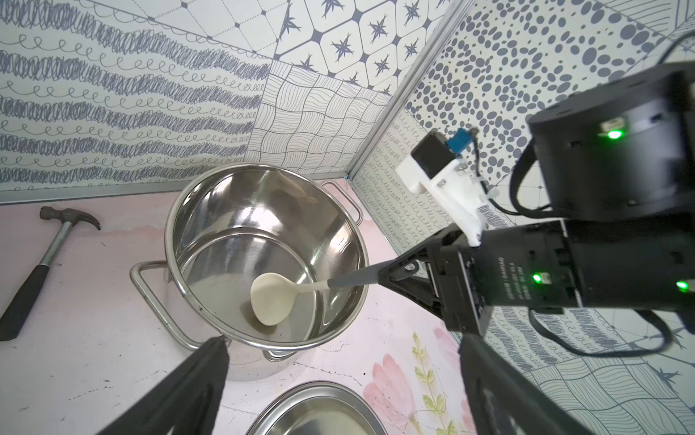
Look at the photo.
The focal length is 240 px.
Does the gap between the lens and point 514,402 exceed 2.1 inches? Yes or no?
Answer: yes
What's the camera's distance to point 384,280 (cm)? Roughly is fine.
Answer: Somewhere near 26 centimeters.
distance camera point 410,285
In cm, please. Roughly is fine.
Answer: 24 centimeters.
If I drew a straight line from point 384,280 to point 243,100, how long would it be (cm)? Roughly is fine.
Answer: They're about 40 centimeters apart.
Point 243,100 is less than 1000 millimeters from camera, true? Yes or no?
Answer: yes
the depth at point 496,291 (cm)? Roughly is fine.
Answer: Somewhere near 18 centimeters.
